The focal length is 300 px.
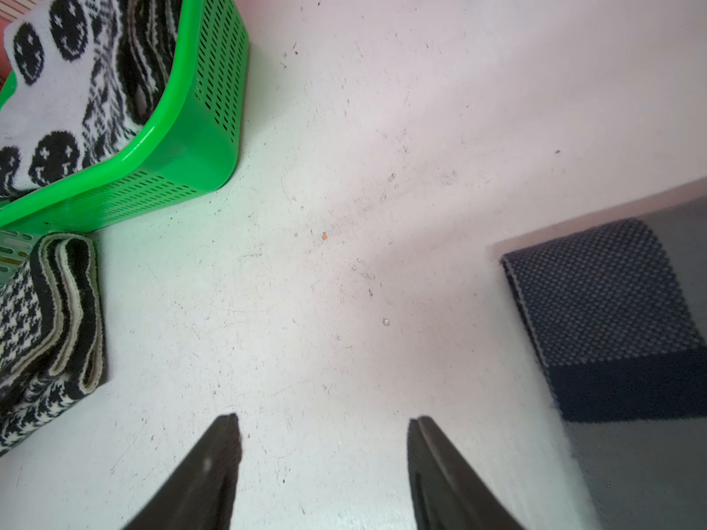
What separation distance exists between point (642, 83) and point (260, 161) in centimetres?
27.1

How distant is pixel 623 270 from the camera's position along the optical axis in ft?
0.459

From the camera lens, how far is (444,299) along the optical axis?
0.187 metres

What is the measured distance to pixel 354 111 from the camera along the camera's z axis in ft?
0.830

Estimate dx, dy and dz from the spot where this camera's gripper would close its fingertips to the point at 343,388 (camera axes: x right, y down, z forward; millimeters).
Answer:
(0, 25, 99)

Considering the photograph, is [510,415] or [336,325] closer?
[510,415]

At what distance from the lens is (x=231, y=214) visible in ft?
0.899

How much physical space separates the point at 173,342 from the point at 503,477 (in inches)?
10.31

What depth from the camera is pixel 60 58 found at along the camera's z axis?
28.1 centimetres

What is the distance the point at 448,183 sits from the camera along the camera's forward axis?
20.6cm

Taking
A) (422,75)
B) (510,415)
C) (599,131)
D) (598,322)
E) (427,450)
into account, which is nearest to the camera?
(427,450)

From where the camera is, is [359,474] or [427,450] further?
[359,474]

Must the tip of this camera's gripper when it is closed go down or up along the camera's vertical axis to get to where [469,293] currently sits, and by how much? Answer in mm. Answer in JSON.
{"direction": "up", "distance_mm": 35}

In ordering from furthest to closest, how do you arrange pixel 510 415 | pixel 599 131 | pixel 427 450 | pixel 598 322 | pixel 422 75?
1. pixel 422 75
2. pixel 599 131
3. pixel 510 415
4. pixel 598 322
5. pixel 427 450

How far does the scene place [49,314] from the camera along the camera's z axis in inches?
10.73

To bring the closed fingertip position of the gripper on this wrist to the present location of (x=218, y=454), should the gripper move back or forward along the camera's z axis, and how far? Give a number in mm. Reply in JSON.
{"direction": "back", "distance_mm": 22}

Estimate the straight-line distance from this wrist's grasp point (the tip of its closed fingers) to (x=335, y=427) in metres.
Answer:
0.105

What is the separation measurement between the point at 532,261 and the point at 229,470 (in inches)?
5.96

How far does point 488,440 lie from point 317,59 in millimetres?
319

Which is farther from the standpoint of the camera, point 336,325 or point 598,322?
point 336,325

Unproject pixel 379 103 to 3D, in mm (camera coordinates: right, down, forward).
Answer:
(20, -123, 246)

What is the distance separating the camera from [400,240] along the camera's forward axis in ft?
0.682

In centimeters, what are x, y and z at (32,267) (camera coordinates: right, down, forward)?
(-34.5, 0.3, 29.1)

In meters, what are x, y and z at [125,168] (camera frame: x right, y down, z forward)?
(-0.157, -0.062, 0.192)

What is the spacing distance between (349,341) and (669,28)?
0.253 metres

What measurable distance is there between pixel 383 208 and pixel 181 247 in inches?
8.21

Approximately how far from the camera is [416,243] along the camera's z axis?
203 millimetres
